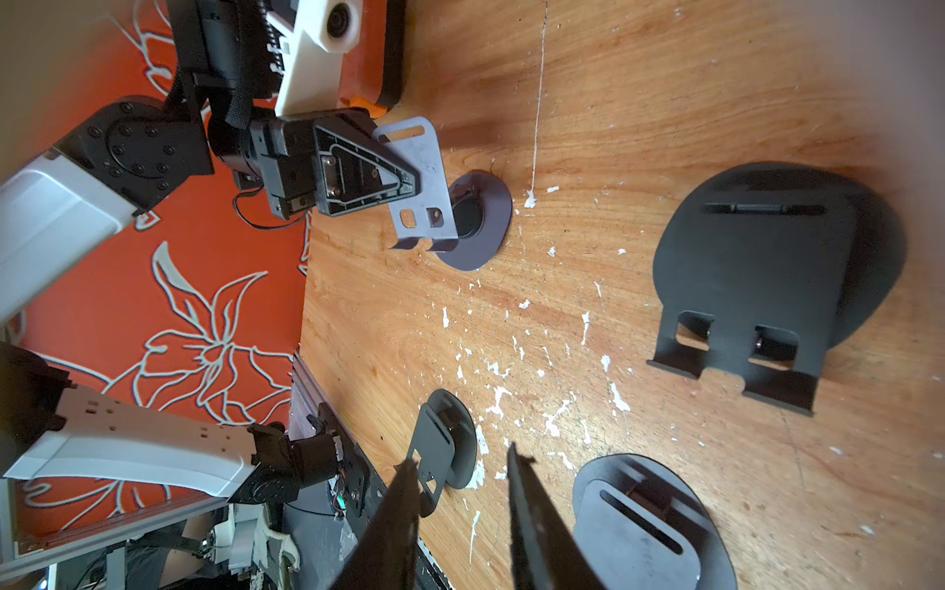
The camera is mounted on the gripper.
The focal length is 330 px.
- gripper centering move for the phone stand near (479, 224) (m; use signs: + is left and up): -0.012, 0.004
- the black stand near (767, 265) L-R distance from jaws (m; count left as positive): -0.133
